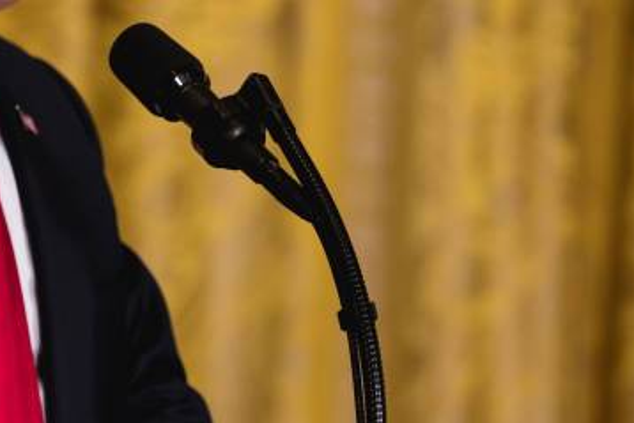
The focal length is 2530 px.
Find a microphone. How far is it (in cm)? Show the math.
Position in the image: (199, 108)
Opposite edges: (119, 36), (309, 213)
Size in the image = √((309 − 119)² + (213 − 36)²) = 260 px
Physical size ≈ 19.1 cm
Depth = focal length × physical size / size in the image = 2530 × 19.1 / 260 = 185.9 cm
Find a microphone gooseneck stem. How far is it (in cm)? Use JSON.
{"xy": [339, 268], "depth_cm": 178.9}
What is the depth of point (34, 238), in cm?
228.4
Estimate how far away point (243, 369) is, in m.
3.099
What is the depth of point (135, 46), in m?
1.904
